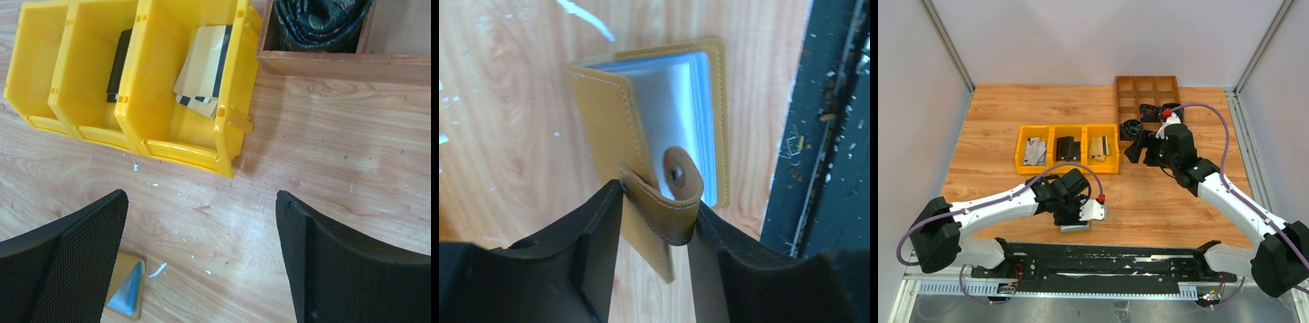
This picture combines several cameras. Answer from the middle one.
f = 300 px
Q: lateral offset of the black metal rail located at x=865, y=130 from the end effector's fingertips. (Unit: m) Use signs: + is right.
0.12

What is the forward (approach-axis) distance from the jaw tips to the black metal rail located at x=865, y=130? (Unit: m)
0.04

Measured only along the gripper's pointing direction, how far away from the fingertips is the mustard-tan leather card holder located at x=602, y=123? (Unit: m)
0.03

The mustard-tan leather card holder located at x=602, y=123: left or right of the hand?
left

